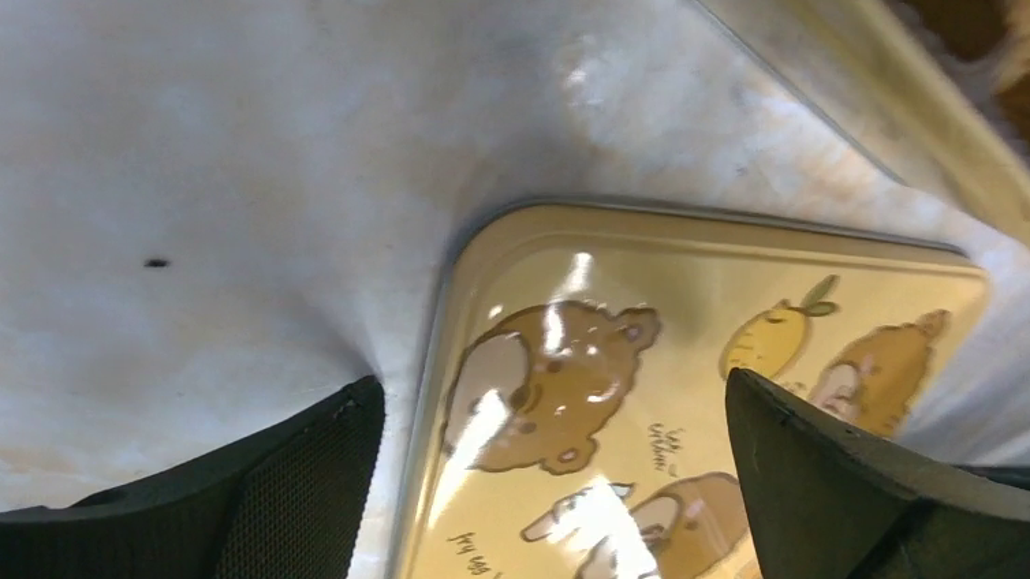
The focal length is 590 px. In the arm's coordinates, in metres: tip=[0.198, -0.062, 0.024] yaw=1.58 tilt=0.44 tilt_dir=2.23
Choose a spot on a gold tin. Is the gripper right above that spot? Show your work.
Gold tin: pixel (578, 526)
Going straight down, the gripper lands at: (552, 383)
Error right in the picture ≈ 0.010 m
Error up in the picture ≈ -0.070 m
Picture right, in the arm's axes = (cos(yaw), sin(yaw)) = (cos(1.58), sin(1.58)) = (-0.009, 1.000)
Picture up, in the arm's axes = (-sin(yaw), cos(yaw)) = (-1.000, -0.009)
Move = error right × picture right + error up × picture up = 0.010 × (-0.009, 1.000) + (-0.070) × (-1.000, -0.009) = (0.070, 0.011) m
New position = tip + move = (0.198, -0.062) + (0.070, 0.011) = (0.268, -0.051) m
Length of the move = √(0.070² + 0.011²) = 0.071 m
Lined up (within 0.02 m)? 0.071 ≥ 0.02, so no
